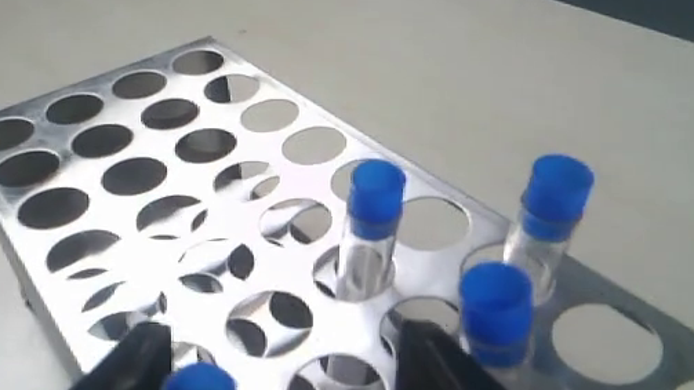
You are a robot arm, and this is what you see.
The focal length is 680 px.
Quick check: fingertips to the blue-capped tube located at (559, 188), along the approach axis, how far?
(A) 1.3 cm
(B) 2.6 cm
B
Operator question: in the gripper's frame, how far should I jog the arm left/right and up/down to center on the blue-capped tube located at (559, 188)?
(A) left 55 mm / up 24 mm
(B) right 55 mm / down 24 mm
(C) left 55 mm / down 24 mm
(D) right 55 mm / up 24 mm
D
